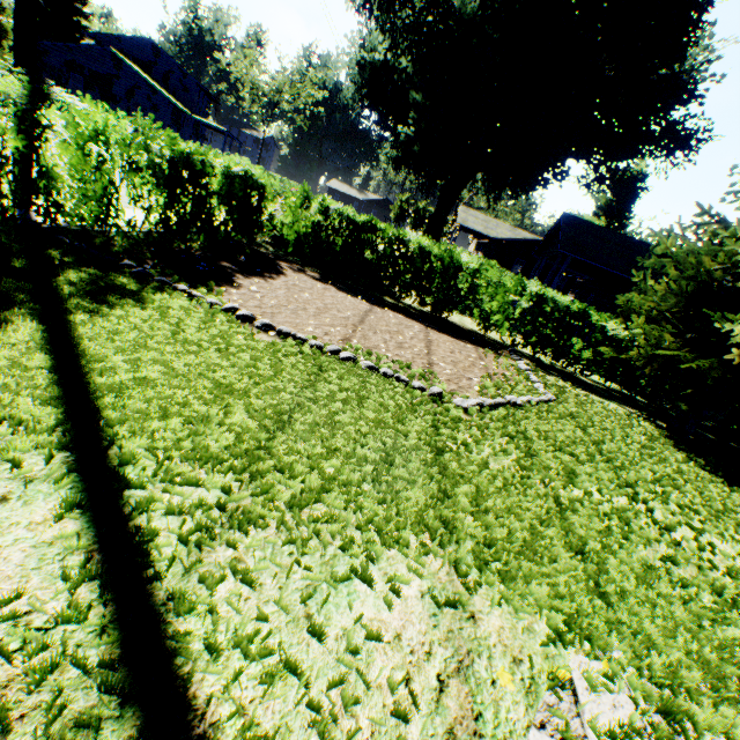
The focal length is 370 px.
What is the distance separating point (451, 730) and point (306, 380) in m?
2.96

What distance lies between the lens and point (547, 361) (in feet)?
35.7

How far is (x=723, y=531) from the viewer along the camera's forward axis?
4.63 meters

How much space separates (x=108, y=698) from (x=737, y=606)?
464 centimetres

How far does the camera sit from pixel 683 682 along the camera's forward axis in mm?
2244

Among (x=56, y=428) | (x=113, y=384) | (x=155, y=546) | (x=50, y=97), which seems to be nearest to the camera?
(x=155, y=546)

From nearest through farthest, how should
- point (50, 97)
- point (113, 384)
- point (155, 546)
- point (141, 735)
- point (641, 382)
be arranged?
point (141, 735), point (155, 546), point (113, 384), point (50, 97), point (641, 382)

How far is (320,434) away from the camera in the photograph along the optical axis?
10.3 feet

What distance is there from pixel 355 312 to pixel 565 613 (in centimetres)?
616

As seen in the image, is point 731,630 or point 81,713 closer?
point 81,713

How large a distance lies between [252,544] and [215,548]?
0.62 feet

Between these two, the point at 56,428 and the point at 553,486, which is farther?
the point at 553,486

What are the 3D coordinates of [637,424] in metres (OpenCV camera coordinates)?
(5.56, 1.14, 7.68)

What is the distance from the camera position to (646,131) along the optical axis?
2445cm

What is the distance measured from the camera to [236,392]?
3.31 meters

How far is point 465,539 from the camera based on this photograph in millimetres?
2695

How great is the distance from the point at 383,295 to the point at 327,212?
105 inches

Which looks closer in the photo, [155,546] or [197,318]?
[155,546]

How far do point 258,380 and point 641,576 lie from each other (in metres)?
3.70

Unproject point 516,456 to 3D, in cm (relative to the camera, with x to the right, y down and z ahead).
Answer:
(172, 101, 434)

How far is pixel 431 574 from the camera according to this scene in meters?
2.37

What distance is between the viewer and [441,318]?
32.5 ft

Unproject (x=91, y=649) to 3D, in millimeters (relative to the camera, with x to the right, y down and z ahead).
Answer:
(-1083, 1087, 1440)
